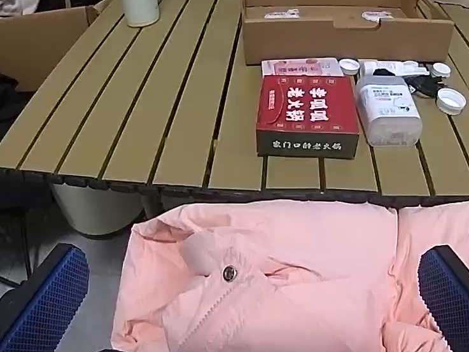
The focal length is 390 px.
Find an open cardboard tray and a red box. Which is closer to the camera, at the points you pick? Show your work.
Open cardboard tray: pixel (343, 15), depth ~ 66.7 cm
Red box: pixel (306, 116), depth ~ 41.3 cm
Compare the depths: 41.3 < 66.7
Closer: red box
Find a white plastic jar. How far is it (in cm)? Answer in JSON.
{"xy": [387, 110], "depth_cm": 40.8}
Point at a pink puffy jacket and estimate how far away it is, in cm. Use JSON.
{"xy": [318, 302], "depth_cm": 25.8}
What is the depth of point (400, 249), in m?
0.34
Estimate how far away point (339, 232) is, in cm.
33.0
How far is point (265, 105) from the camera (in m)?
0.42
